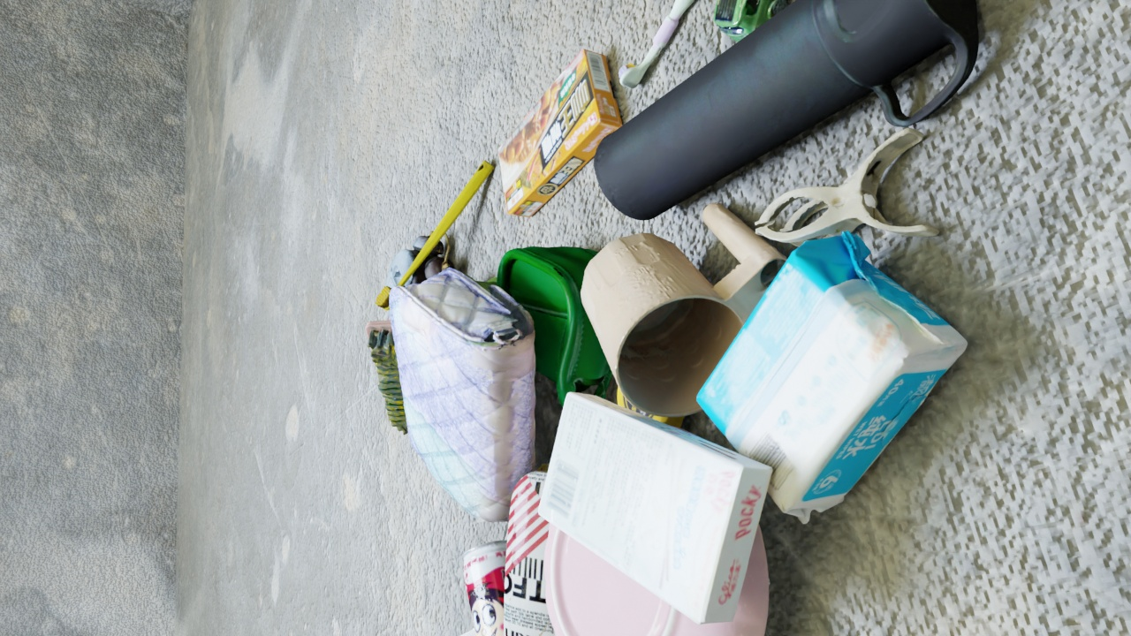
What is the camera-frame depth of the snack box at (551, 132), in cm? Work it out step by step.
Opposite edges: (610, 77), (504, 198)
Real span across the line of sight ≈ 14.2 cm
Apparent span = √((610 − 504)² + (198 − 77)²) = 161 px
Focal length ≈ 810 px
Distance = focal length × real span ÷ apparent span = 810 × 14.2 ÷ 161 = 71.4 cm
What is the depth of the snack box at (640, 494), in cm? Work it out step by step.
Opposite edges: (545, 473), (752, 554)
Real span across the line of sight ≈ 12.9 cm
Apparent span = √((752 − 545)² + (554 − 473)²) = 222 px
Distance = focal length × real span ÷ apparent span = 810 × 12.9 ÷ 222 = 47.1 cm
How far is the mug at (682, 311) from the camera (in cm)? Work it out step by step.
Opposite edges: (727, 208), (619, 397)
Real span across the line of sight ≈ 13.8 cm
Apparent span = √((727 − 619)² + (397 − 208)²) = 218 px
Distance = focal length × real span ÷ apparent span = 810 × 13.8 ÷ 218 = 51.3 cm
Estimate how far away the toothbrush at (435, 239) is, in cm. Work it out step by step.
Opposite edges: (491, 163), (378, 306)
Real span across the line of sight ≈ 19.0 cm
Apparent span = √((491 − 378)² + (306 − 163)²) = 182 px
Distance = focal length × real span ÷ apparent span = 810 × 19.0 ÷ 182 = 84.6 cm
